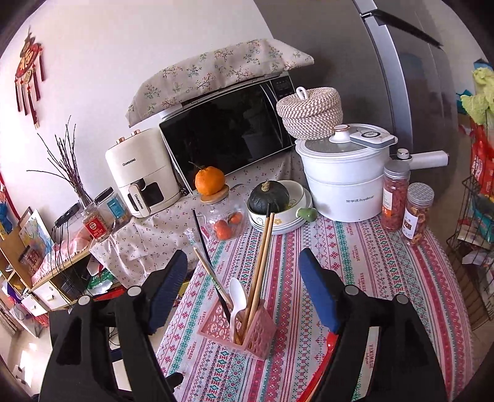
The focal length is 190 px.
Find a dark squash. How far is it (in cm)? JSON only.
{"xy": [270, 191], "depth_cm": 45.2}
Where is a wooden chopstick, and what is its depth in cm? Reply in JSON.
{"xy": [259, 281], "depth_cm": 21.2}
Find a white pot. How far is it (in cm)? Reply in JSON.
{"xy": [343, 203], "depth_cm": 36.6}
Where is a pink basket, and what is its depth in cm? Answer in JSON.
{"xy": [215, 328], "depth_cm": 23.8}
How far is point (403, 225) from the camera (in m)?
0.28
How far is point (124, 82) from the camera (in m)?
0.62
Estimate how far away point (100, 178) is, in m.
0.76
